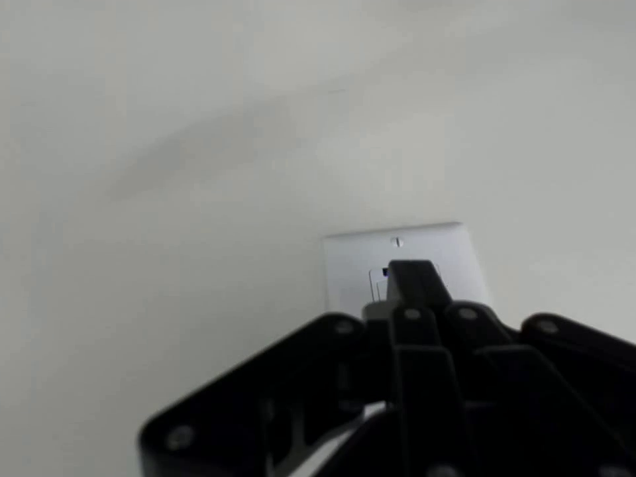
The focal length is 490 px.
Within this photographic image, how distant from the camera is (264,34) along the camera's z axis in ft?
1.07

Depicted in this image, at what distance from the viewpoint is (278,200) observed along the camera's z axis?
270mm

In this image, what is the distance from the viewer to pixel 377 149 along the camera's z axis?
27.7cm

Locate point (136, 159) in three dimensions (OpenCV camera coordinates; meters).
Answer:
(-0.109, -0.047, 0.292)

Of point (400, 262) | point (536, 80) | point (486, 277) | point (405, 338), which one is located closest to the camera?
point (405, 338)

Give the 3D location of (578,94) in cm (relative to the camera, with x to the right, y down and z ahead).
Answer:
(15.1, -8.3, 28.1)

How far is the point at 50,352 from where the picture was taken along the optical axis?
0.25 metres

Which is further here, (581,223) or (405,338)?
(581,223)

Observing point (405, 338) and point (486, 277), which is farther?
point (486, 277)

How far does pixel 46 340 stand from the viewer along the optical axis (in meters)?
0.25

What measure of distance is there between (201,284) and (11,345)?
4.03 inches

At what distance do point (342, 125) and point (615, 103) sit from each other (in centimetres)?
15.6

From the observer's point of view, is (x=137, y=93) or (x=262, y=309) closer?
(x=262, y=309)

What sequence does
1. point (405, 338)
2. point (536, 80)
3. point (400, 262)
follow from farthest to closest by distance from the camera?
point (536, 80), point (400, 262), point (405, 338)

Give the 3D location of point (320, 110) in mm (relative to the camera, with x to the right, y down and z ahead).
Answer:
(1, -77, 293)

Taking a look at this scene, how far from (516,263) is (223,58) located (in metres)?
0.22

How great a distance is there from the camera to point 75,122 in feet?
1.01

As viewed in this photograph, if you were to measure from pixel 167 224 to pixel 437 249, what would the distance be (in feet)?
0.48

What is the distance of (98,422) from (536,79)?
30.2 centimetres

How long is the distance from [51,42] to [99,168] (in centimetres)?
12.2

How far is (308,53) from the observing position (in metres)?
0.32

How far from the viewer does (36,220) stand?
28.2 cm

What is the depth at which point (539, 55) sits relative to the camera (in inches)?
11.67
